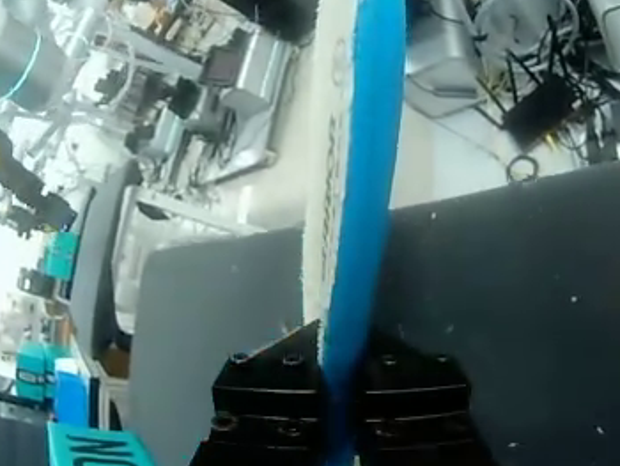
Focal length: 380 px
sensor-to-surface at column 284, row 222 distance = 1.57 m
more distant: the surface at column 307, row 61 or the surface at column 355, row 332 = the surface at column 307, row 61
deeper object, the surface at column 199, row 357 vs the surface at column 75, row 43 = the surface at column 75, row 43
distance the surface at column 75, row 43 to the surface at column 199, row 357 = 1.61 m
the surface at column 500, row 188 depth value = 0.19 m
